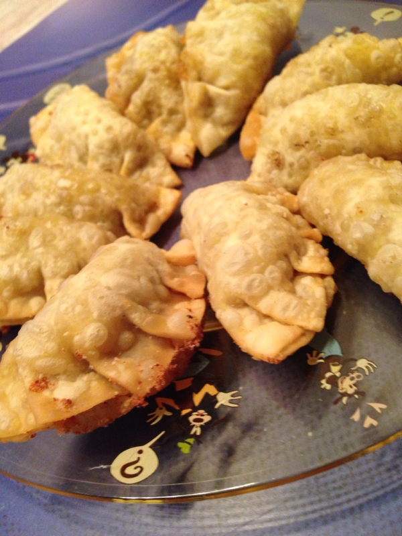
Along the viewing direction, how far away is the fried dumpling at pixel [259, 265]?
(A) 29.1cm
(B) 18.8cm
A
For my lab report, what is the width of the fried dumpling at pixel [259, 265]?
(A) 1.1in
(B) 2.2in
B
